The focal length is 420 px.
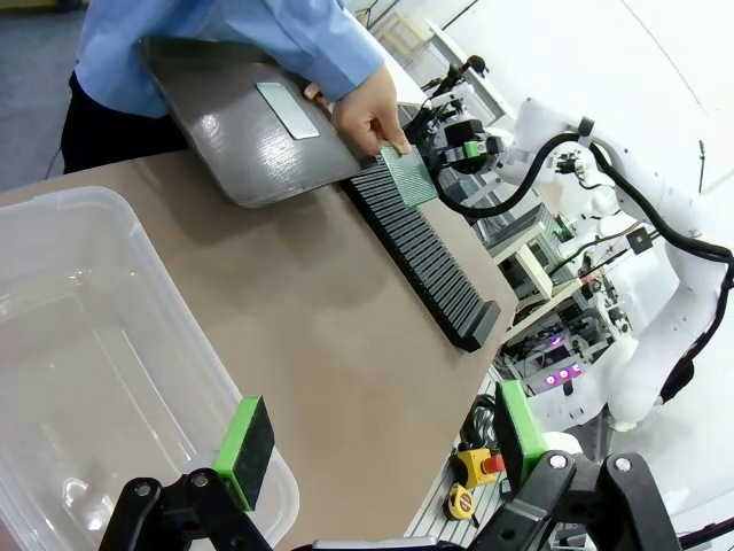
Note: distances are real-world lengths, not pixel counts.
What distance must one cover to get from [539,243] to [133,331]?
2360 millimetres

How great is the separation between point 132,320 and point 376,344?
0.360 meters

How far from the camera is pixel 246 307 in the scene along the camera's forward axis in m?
0.488

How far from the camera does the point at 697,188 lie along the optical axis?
3.042 m

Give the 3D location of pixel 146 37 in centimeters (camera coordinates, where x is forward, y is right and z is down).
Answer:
(44.8, -30.5, -33.8)

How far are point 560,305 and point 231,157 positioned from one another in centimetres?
264.0

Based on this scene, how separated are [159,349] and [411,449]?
371 millimetres

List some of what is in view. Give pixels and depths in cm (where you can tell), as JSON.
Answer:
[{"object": "rack", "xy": [424, 257], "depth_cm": 81.4}, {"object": "clear tub", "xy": [92, 343]}]

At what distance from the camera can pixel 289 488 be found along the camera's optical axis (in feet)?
0.990

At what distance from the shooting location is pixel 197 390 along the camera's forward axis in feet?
1.115

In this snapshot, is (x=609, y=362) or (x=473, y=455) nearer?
(x=473, y=455)

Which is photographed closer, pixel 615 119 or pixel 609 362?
pixel 609 362

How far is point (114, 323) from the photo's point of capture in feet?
1.176

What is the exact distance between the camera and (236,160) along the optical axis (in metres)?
0.500

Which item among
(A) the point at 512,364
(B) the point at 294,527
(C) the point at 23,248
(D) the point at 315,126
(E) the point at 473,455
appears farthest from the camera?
(A) the point at 512,364

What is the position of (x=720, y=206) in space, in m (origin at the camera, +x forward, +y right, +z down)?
(2.949, 3.454, -0.737)

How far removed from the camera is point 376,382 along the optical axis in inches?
22.75

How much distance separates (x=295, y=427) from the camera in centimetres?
45.1
